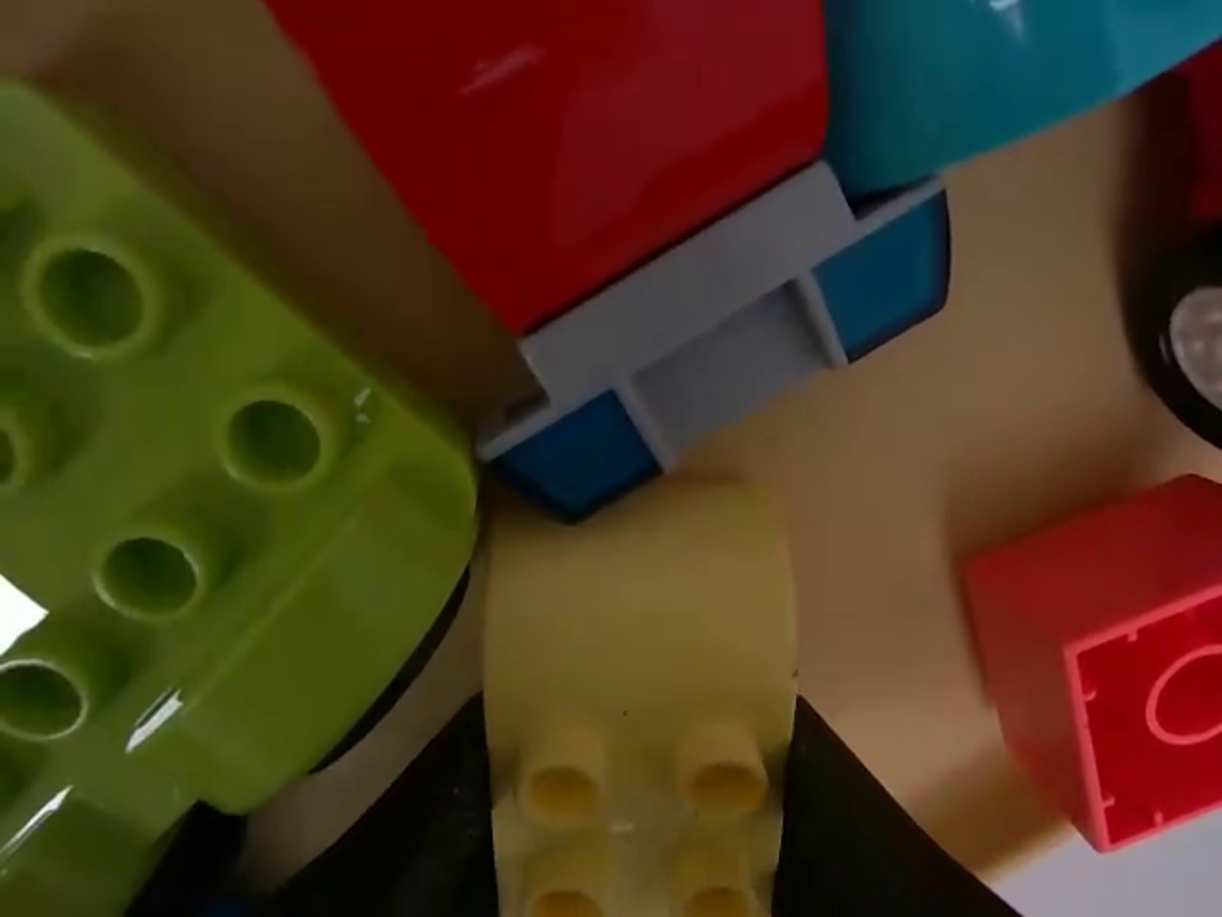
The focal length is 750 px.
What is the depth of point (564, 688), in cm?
7.2
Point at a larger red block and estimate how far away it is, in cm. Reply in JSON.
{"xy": [594, 144], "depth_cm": 5.4}
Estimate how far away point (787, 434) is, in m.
0.087
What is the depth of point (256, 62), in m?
0.070
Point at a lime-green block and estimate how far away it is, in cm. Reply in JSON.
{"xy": [193, 480], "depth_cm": 5.9}
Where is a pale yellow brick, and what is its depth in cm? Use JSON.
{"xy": [640, 619], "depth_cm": 7.3}
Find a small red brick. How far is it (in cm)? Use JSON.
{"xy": [1051, 633], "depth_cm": 8.2}
